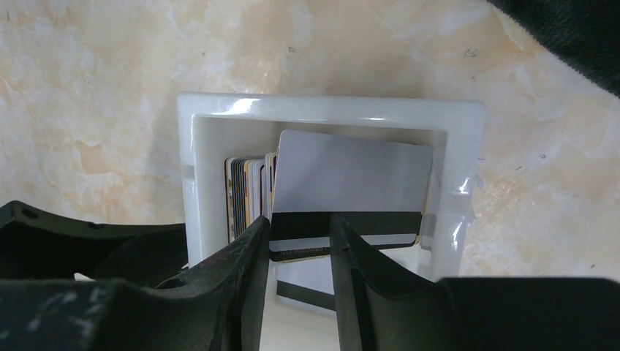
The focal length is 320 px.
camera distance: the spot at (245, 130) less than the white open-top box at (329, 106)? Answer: No
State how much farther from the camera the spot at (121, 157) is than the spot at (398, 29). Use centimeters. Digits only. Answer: 9
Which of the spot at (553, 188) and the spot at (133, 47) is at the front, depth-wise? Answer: spot at (553, 188)
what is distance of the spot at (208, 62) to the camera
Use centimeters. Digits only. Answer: 21
